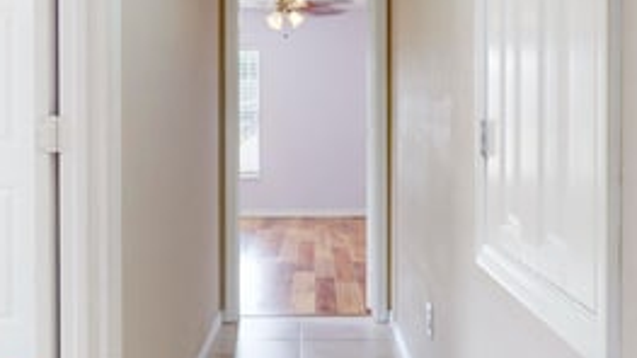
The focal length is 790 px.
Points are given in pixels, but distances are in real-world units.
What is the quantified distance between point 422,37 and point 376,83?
121cm

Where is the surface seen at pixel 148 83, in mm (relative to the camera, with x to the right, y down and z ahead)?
(-550, -313, 2551)

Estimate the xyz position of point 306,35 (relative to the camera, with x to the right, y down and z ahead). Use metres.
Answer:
(-0.14, -1.70, 9.21)

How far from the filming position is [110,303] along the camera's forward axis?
6.86ft

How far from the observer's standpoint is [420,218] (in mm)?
3321

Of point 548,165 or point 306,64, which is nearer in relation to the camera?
point 548,165

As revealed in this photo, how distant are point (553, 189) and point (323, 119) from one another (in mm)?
8030

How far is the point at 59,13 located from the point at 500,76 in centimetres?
112

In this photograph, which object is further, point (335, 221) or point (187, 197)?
point (335, 221)

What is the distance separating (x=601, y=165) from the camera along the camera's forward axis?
3.82ft

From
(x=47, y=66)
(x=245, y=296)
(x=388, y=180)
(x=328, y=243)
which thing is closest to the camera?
(x=47, y=66)

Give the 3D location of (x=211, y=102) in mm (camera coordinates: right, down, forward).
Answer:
(-552, -400, 4080)

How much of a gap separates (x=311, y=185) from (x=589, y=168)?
828 cm

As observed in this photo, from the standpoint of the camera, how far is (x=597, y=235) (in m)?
1.19

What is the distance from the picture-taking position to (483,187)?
1.99 meters

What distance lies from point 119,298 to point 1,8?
201cm

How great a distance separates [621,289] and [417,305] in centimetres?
231

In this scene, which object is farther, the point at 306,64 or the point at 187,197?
the point at 306,64

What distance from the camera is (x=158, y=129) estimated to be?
2703 millimetres

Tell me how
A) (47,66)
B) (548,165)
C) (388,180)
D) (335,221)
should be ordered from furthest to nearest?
(335,221)
(388,180)
(47,66)
(548,165)

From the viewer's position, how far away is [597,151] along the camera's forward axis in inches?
46.5

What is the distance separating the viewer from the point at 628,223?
1114mm

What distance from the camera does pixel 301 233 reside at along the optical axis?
809cm
